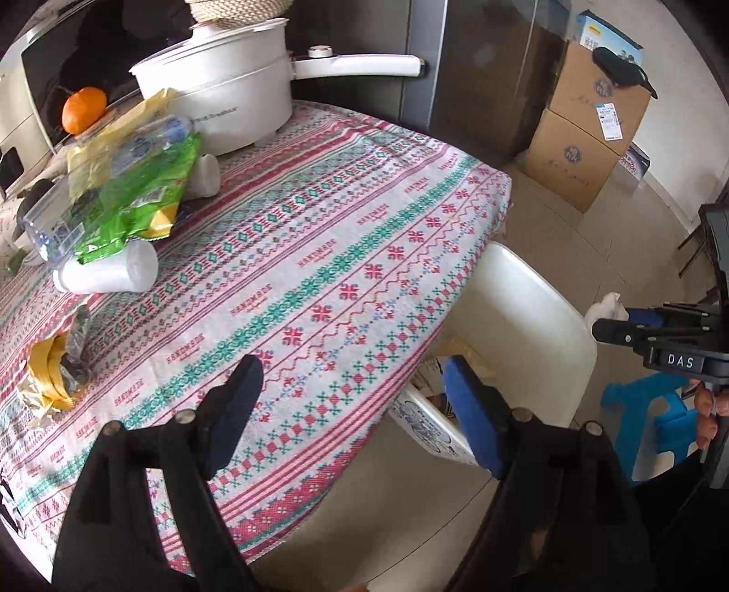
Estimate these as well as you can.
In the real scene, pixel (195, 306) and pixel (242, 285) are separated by 47 mm, point to point.
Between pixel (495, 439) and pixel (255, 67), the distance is 393 mm.
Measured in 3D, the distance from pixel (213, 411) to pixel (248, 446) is 115 mm.
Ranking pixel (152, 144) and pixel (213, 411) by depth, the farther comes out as pixel (152, 144).
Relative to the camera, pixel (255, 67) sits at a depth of 247 mm.
